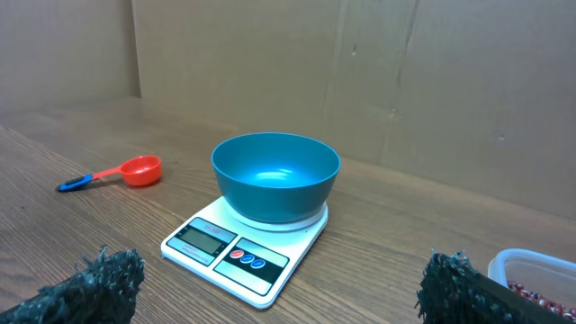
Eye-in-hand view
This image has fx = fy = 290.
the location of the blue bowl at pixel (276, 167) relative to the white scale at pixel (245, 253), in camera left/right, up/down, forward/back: 32 millimetres right, 94 millimetres up and 128 millimetres forward
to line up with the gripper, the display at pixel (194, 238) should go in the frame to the right.
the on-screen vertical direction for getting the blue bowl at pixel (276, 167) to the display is down
